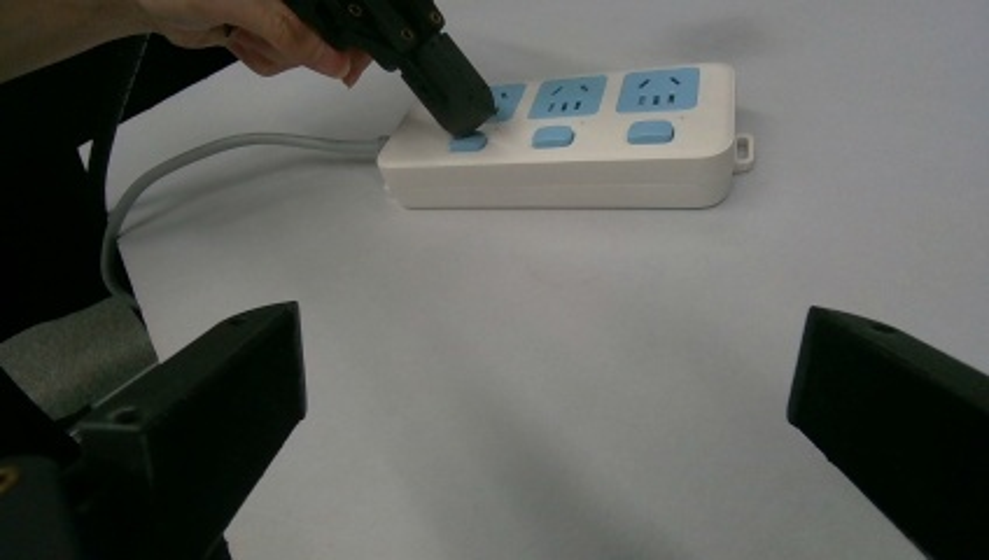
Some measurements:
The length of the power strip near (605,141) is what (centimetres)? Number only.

17.2

